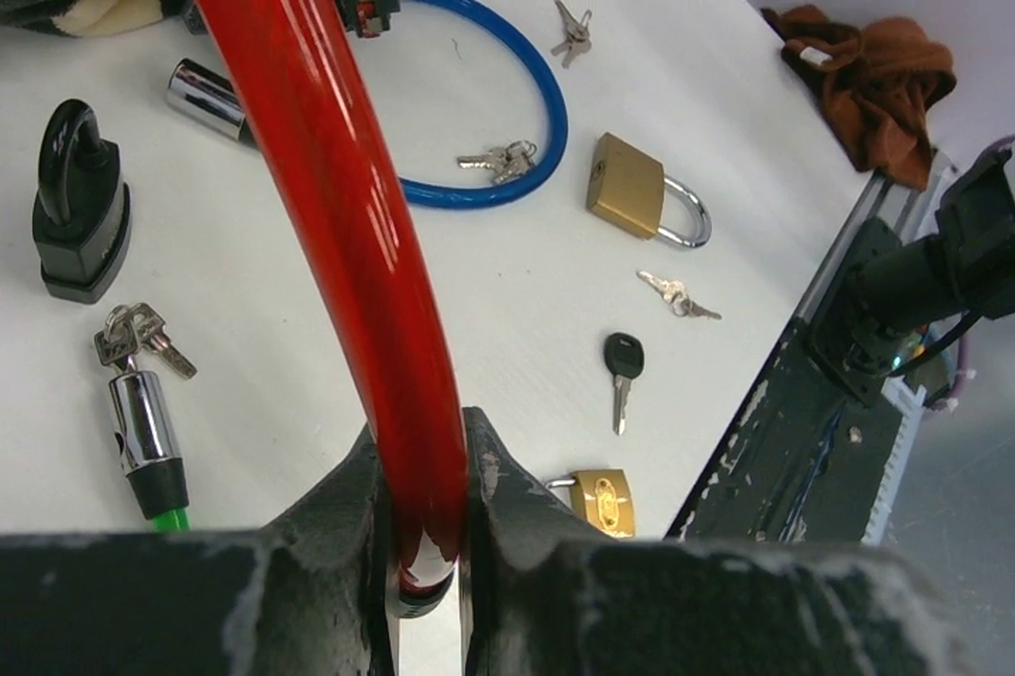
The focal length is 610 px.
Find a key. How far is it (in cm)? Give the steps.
Location: (623, 348)
Edge pixels: (623, 334), (623, 431)
Size in the image = 431 - 334 = 97 px
Real size ≈ 6.1 cm
Depth = focal length × real size / size in the image = 610 × 6.1 / 97 = 38.4 cm
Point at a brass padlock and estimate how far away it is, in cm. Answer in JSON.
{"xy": [628, 179], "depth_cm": 41.3}
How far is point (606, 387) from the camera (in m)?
0.364
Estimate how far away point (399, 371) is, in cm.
7.8
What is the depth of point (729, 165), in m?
0.494
